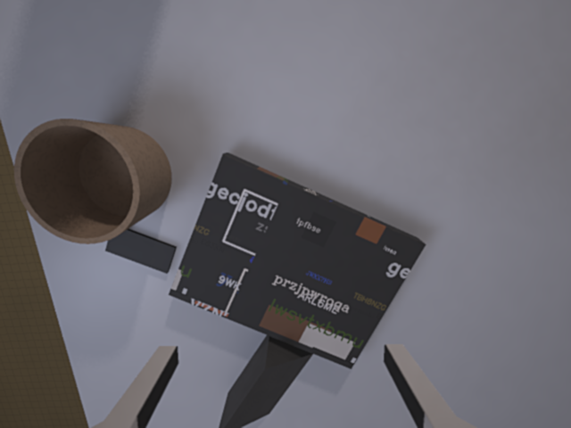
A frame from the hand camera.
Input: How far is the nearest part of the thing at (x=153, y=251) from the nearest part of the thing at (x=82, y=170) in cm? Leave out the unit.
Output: 0.8
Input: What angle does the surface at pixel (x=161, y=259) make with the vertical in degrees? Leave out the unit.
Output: 90
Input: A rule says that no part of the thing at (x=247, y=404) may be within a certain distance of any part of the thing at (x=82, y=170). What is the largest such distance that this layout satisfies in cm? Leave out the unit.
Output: 15.6
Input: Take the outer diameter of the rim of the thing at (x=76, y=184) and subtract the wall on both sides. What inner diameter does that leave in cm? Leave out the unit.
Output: 7.8
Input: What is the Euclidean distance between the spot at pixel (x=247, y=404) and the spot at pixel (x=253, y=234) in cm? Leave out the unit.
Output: 15.3
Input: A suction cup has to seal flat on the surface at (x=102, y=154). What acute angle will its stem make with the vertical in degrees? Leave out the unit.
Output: 0
